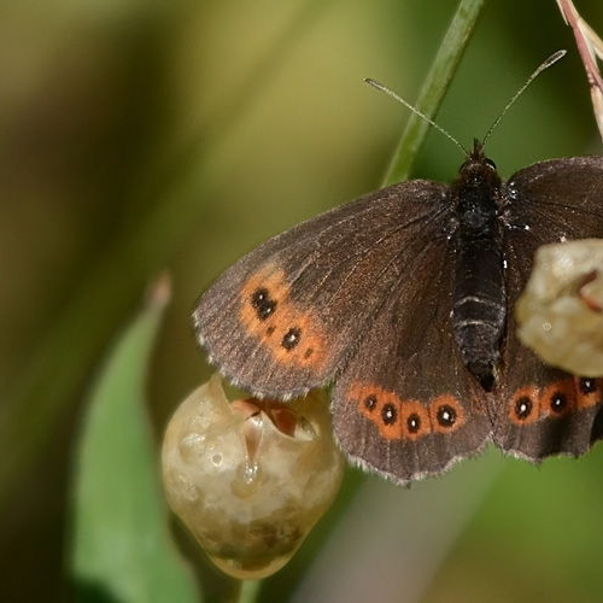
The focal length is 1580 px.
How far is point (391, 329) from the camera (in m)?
0.11
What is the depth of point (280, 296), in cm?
10.5
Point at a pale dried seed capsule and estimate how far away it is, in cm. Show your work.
Location: (249, 474)
Opposite edges: (217, 375), (265, 575)
Size in the image = √((265 - 217)² + (575 - 375)²) = 206 px
Real size ≈ 1.2 cm
Depth = focal length × real size / size in the image = 1580 × 1.2 / 206 = 9.2 cm
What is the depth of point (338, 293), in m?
0.11
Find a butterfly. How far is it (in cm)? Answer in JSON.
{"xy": [460, 296], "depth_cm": 10.6}
